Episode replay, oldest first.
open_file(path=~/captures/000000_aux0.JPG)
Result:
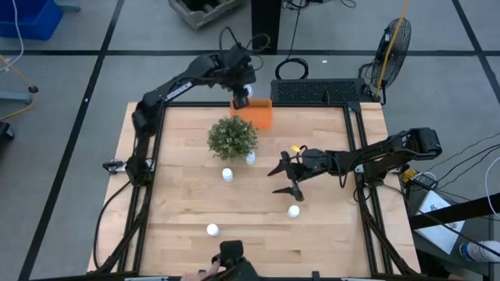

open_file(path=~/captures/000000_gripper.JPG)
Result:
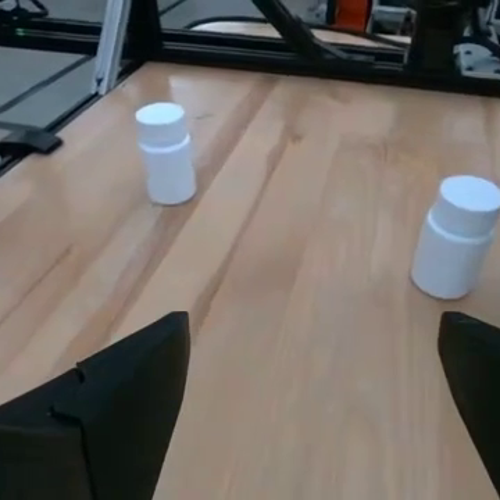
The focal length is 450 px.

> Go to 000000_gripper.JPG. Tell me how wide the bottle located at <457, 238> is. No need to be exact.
about 4 cm
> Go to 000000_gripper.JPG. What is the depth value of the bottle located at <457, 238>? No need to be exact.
about 26 cm
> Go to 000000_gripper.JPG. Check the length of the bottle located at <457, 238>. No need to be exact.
about 8 cm
